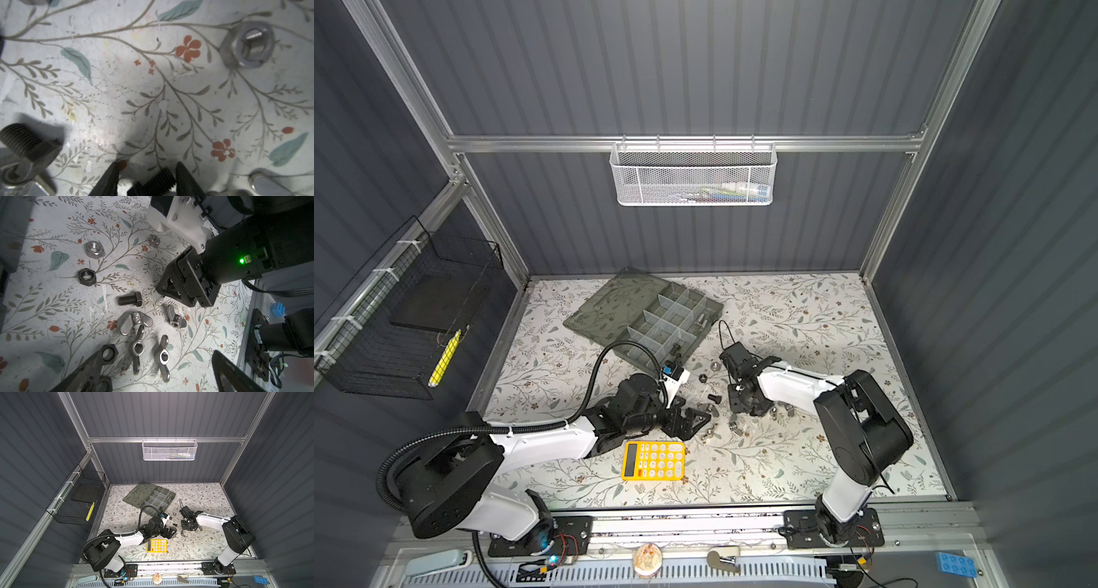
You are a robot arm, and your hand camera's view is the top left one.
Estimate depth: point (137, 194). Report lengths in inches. Somewhere near 3.3 in.
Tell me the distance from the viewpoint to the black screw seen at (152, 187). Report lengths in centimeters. The depth is 8.9 cm.
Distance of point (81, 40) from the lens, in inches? I'd estimate 3.0 in.
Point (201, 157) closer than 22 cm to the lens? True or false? True.
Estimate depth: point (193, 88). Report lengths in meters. Somewhere near 0.087 m.
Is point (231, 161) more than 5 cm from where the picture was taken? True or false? True.
